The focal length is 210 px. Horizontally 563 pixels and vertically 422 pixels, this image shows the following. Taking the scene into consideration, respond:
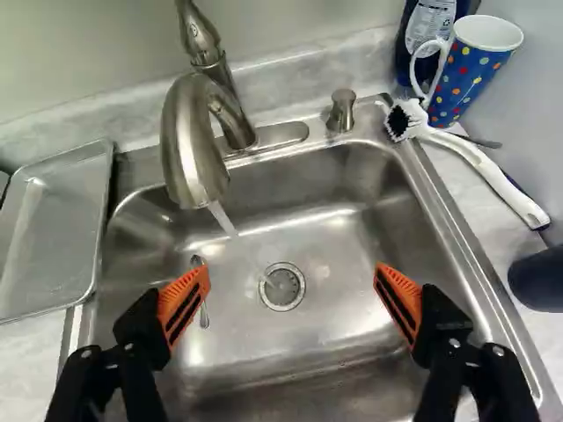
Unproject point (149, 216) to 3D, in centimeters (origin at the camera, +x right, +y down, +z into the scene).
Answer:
(-29.0, -0.6, 43.2)

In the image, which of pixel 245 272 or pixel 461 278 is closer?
pixel 461 278

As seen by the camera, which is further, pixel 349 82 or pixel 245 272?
pixel 245 272

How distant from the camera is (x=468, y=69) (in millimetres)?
277

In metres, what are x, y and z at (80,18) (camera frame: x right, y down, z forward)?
(-0.293, -0.281, 0.272)

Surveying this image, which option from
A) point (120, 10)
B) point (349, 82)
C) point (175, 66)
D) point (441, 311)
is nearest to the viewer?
point (441, 311)

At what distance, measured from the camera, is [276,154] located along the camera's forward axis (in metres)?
0.39

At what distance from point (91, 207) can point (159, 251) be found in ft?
0.50

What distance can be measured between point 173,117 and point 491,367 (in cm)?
24.4

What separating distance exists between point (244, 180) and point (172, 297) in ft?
1.03

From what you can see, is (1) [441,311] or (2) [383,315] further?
(2) [383,315]

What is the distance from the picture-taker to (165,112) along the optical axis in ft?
0.54

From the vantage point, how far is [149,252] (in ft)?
1.49

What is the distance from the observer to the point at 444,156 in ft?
1.15

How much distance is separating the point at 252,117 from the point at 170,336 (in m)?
0.42

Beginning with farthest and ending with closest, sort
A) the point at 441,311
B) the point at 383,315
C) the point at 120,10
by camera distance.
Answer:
the point at 383,315 → the point at 120,10 → the point at 441,311

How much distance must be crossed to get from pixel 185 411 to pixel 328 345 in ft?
0.96

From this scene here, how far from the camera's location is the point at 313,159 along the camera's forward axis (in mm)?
408

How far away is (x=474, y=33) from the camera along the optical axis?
26.6cm

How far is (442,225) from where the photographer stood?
310 mm

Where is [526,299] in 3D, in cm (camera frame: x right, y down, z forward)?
(29.0, 9.8, 24.8)

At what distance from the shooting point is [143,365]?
9.4 cm

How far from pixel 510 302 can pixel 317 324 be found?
0.33 m
